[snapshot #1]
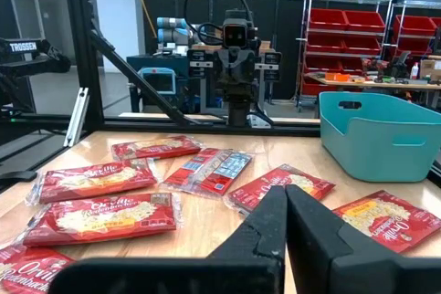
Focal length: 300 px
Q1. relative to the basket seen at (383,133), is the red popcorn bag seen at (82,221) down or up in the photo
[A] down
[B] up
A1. A

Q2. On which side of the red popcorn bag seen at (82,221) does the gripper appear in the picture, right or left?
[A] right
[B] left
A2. A

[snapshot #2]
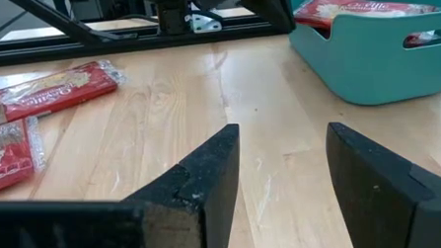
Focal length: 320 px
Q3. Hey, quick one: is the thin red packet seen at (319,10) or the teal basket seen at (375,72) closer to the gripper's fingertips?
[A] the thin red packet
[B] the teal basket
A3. B

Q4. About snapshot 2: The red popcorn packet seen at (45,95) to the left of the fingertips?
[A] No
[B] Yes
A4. B

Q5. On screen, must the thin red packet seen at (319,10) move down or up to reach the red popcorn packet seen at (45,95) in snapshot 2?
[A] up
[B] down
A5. B

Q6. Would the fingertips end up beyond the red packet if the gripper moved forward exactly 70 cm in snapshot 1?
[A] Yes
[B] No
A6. A

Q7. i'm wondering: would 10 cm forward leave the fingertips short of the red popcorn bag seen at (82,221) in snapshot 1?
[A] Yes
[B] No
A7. A

